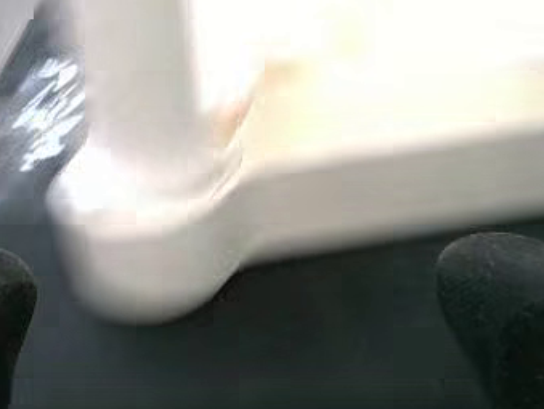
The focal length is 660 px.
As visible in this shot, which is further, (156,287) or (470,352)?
(156,287)

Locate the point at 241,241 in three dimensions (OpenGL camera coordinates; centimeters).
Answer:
(-0.9, -1.1, -19.2)

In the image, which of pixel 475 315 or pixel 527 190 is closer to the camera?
pixel 475 315

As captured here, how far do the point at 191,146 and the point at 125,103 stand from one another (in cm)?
2.1

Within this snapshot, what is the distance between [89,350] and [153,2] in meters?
0.10

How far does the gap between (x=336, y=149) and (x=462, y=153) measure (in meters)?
0.04

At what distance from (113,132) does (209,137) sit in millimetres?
25

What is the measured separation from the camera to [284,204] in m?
0.19

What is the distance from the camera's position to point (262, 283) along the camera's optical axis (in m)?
0.20

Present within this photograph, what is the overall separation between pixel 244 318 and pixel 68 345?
0.05 m

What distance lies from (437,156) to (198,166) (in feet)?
0.23

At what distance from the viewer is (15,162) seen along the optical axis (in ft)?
0.88

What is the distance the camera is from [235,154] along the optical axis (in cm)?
18.0

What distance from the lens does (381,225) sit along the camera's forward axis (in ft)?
0.67

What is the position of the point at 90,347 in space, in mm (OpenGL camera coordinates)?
(-51, -40, -180)

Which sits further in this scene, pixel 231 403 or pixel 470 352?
pixel 231 403

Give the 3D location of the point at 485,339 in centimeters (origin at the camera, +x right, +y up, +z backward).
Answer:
(2.8, -1.8, -9.2)

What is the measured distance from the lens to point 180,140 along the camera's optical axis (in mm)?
163

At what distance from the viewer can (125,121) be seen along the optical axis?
156mm

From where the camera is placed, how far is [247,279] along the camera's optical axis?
8.09 inches

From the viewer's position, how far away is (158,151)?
0.16m
